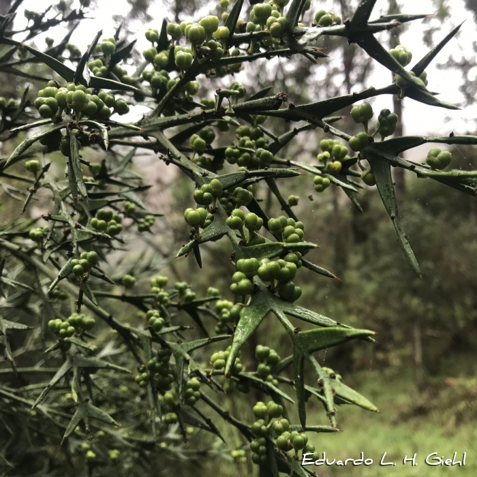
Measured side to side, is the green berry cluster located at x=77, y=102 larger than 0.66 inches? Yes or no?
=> Yes
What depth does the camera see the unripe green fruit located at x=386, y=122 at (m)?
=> From the viewpoint of this photo, the unripe green fruit located at x=386, y=122 is 0.172 meters away.
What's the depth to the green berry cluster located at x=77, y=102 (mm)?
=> The green berry cluster located at x=77, y=102 sits 170 millimeters from the camera.
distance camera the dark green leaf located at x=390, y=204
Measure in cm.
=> The dark green leaf located at x=390, y=204 sits 17.0 centimeters from the camera.
